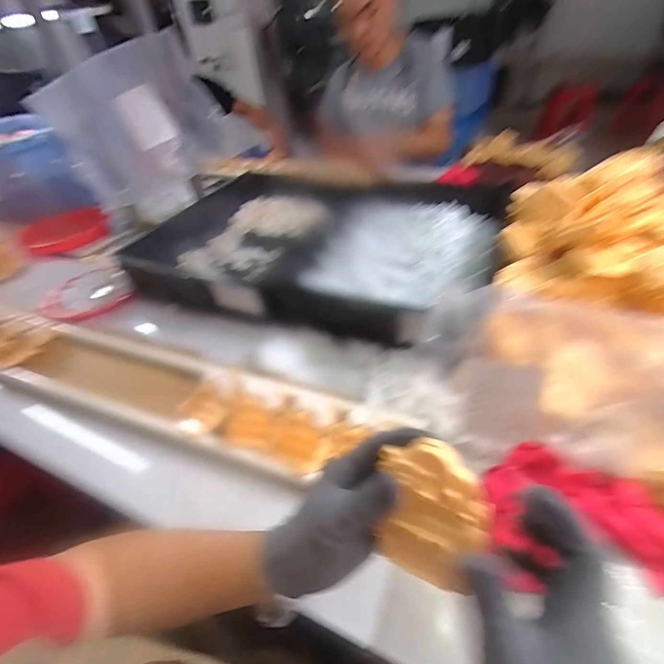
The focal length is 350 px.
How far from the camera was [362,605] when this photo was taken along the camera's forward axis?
0.312 meters

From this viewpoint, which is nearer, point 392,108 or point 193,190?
point 193,190

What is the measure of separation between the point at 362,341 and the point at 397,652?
0.366 meters

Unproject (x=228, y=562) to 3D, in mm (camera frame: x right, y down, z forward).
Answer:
(-80, 177, 267)

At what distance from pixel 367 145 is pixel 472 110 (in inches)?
46.76

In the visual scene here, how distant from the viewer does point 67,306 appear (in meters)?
0.699

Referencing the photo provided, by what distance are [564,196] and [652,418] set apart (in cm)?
38.6

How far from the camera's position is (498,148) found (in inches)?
53.10

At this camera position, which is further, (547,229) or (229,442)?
(547,229)

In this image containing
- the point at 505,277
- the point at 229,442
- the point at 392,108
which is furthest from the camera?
the point at 392,108

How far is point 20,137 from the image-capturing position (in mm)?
1057

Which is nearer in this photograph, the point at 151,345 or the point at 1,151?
the point at 151,345

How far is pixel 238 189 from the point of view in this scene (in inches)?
36.73

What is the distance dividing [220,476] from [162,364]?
224 mm

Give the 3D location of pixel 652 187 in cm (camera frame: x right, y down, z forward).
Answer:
(49.7, -22.5, 54.0)

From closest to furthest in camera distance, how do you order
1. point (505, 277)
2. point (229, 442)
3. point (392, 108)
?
1. point (229, 442)
2. point (505, 277)
3. point (392, 108)

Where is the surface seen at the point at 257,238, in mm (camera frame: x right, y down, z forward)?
(-191, -242, 898)

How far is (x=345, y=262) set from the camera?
0.740 m

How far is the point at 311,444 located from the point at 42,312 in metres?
0.649

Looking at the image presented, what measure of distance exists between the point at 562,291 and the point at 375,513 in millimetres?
396

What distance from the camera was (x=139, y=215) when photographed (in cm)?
105.2

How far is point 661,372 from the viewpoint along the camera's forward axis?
1.095ft

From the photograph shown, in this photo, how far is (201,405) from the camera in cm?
47.4
